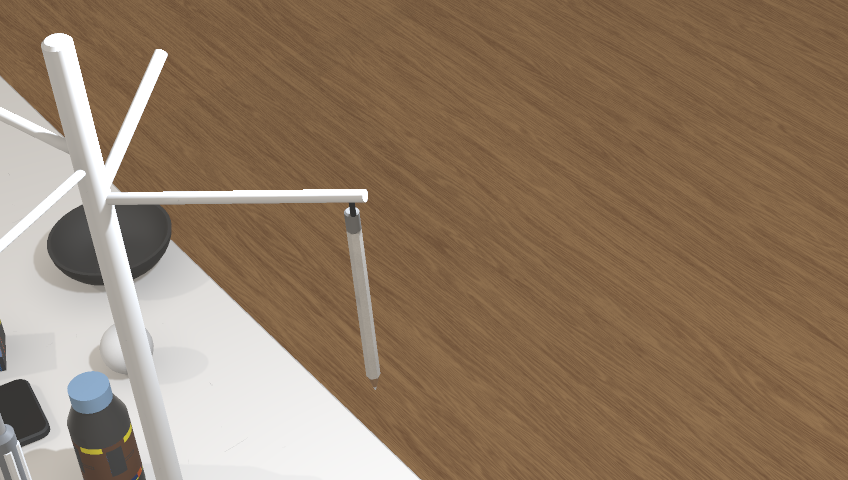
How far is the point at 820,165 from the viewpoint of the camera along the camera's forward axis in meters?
2.62

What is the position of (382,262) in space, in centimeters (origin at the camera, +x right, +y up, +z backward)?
(-6.3, -3.4, -251.7)

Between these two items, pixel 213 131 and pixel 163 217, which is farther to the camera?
pixel 213 131

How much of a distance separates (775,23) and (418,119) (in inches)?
26.41

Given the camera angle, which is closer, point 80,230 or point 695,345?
point 80,230

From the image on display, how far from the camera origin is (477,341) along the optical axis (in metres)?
2.37

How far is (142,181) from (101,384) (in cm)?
156.5

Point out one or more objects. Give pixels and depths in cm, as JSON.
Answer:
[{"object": "bottle", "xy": [102, 430], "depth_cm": 118.7}, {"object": "pencil", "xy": [362, 295], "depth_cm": 88.7}]

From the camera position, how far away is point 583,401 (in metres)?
2.26

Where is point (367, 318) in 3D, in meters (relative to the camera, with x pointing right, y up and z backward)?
(-0.031, -0.042, -0.898)

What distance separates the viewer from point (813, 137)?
2.67 metres

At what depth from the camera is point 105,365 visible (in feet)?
4.44

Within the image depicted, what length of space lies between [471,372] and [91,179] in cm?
146.7

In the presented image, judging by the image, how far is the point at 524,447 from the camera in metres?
2.20

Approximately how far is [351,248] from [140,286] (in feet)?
1.96

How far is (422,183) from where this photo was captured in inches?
104.69

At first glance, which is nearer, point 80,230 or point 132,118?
point 132,118

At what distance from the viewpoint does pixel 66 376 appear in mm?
1347
